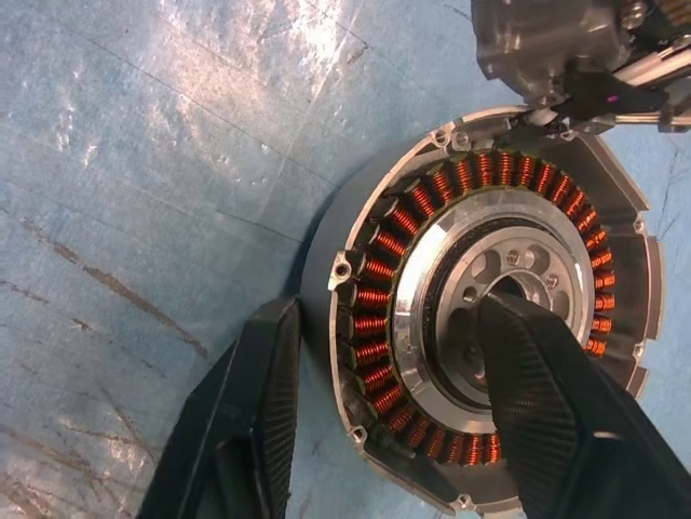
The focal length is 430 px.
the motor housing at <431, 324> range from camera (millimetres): 98
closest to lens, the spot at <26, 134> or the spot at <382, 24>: spot at <26, 134>
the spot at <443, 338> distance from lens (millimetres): 98
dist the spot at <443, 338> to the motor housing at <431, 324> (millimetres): 4
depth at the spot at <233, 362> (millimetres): 73
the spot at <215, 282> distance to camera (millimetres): 102
